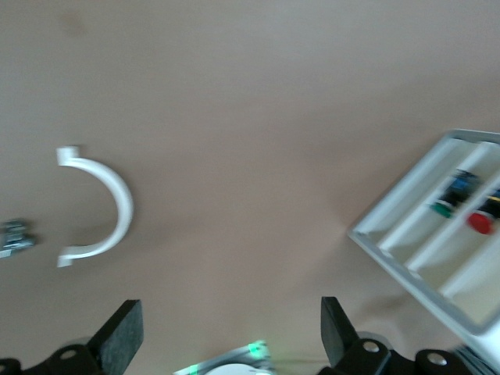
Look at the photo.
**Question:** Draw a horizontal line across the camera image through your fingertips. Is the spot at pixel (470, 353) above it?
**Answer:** No

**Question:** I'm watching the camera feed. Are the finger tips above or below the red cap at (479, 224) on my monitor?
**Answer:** Below

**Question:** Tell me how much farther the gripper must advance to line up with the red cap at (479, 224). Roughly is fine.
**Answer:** ~0.27 m

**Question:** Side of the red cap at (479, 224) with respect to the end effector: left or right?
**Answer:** Right

